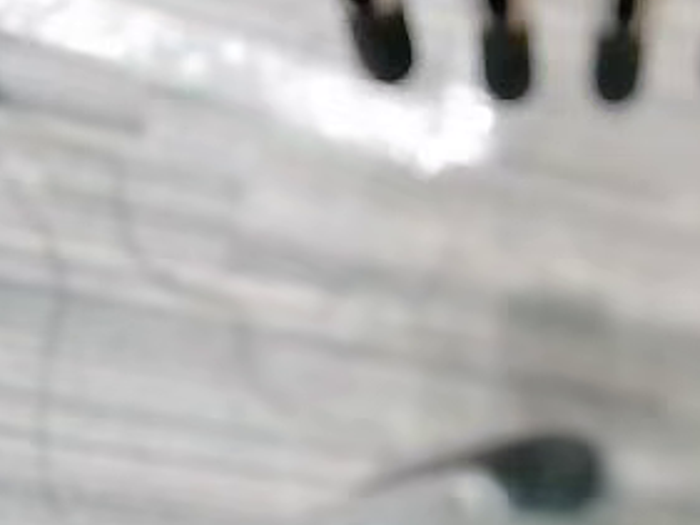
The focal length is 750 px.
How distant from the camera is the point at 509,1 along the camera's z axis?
0.191 m

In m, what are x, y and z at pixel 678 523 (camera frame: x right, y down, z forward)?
(0.237, 0.192, 0.511)

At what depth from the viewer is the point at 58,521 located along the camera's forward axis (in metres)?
0.538

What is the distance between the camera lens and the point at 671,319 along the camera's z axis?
1.817 ft

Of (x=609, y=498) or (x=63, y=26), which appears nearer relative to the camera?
(x=609, y=498)

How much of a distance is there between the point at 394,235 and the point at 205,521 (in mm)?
233

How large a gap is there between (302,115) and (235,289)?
0.479ft

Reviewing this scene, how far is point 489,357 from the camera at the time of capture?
0.551m

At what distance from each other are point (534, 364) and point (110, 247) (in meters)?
0.315

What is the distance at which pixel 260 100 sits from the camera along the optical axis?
2.009ft

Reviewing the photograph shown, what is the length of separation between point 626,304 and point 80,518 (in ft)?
1.319

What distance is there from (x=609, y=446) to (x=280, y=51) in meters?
0.403

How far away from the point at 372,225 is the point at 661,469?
0.935 ft

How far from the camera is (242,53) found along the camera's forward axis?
24.56 inches

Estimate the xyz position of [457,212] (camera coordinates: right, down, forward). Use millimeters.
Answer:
(84, -39, 582)

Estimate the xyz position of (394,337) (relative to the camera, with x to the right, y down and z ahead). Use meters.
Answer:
(0.034, 0.055, 0.558)

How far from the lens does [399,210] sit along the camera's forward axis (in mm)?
584

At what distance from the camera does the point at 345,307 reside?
56.6 cm

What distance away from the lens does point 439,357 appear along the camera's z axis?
21.74 inches
